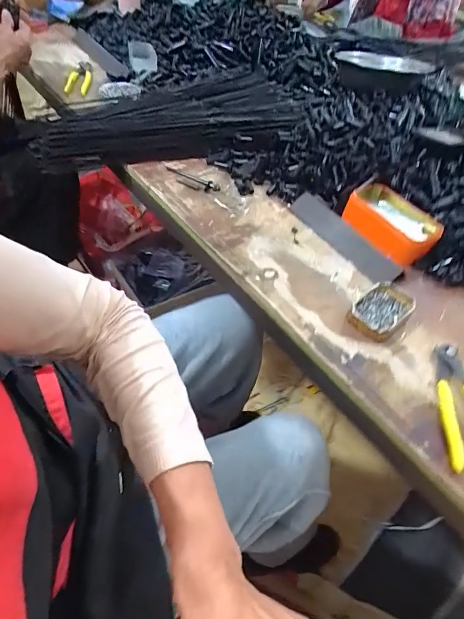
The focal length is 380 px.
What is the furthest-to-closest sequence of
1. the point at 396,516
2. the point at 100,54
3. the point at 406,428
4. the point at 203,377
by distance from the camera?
the point at 396,516 → the point at 100,54 → the point at 203,377 → the point at 406,428

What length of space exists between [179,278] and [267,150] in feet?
2.001

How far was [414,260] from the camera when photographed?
0.615 m

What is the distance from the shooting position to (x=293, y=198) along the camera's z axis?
27.04 inches

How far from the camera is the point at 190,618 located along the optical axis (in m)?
0.209

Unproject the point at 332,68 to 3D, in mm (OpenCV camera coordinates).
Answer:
(262, -630, 1065)

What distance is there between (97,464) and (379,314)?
408mm

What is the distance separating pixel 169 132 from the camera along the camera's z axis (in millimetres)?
723

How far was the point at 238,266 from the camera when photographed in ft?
1.841

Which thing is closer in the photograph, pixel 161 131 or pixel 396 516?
pixel 161 131

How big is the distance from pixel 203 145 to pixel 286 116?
0.654 feet

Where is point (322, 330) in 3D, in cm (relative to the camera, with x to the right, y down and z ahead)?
(11.7, 2.9, 50.3)

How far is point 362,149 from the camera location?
68.4 cm

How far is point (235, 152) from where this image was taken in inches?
29.92

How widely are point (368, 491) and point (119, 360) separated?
1018 mm

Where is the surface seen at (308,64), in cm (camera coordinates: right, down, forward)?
(19.2, -62.3, 103.0)

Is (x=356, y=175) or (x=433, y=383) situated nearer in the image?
(x=433, y=383)

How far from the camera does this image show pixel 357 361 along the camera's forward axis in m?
0.479

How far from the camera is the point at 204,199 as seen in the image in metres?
0.669

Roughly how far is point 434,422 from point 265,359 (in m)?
0.842

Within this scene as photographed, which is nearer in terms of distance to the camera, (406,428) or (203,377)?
(406,428)

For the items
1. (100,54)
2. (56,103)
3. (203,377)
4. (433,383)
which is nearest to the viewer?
(433,383)

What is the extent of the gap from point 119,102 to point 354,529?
3.959 ft
